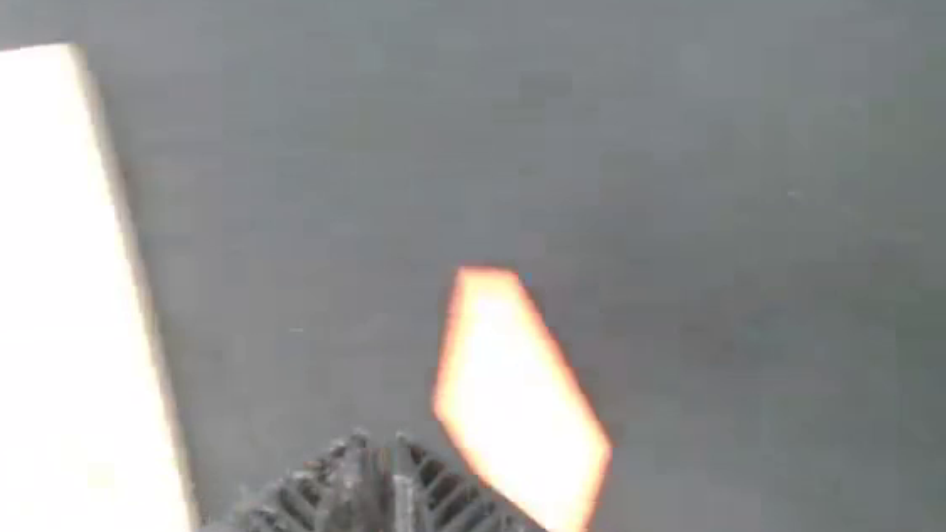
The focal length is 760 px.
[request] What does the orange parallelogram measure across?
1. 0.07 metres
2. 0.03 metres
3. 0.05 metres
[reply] 2.
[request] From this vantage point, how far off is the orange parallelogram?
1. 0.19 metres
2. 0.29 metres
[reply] 1.
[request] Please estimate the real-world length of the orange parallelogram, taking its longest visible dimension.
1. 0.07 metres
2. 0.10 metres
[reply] 1.
